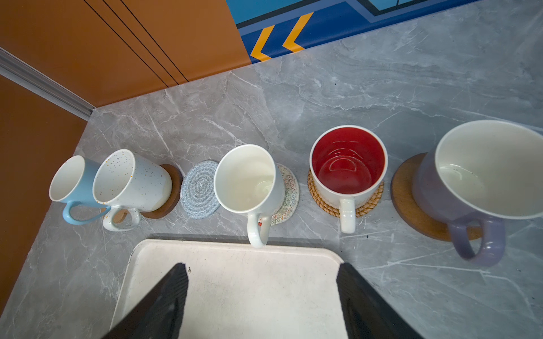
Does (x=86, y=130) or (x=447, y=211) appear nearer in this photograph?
(x=447, y=211)

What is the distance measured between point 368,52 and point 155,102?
1.776 ft

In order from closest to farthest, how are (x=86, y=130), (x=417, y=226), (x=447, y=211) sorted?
1. (x=447, y=211)
2. (x=417, y=226)
3. (x=86, y=130)

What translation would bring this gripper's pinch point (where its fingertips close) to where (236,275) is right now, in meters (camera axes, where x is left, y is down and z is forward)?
(0.044, 0.111, 0.199)

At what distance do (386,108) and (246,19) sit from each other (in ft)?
1.08

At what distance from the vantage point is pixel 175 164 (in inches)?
16.82

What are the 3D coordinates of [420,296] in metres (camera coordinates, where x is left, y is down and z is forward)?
(-0.182, 0.145, 0.222)

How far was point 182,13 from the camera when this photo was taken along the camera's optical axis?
403 mm

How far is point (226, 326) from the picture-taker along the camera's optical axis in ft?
0.89

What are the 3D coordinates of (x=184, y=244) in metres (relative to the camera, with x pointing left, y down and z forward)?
(0.142, 0.133, 0.339)

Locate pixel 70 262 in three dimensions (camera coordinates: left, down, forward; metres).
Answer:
(0.429, 0.203, 0.420)

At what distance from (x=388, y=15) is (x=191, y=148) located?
0.49 m

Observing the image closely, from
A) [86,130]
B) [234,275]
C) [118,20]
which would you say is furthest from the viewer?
[86,130]

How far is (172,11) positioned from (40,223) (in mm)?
619

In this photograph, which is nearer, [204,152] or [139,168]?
[139,168]

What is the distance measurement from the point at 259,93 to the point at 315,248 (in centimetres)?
31.5

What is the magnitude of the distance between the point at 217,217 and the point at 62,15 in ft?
1.76

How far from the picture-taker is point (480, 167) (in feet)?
0.71

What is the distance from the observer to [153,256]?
1.159ft

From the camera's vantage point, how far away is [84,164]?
346 mm

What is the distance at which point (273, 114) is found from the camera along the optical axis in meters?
0.39

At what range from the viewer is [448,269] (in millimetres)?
223

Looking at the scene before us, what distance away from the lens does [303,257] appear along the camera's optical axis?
273 mm

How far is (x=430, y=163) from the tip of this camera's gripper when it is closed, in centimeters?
20.1

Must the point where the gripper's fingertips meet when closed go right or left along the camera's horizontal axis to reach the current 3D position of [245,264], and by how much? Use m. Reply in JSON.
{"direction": "left", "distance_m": 0.028}

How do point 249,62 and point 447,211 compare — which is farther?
point 249,62

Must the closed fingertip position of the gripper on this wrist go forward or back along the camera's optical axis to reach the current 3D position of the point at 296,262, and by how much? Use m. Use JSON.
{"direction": "forward", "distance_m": 0.178}
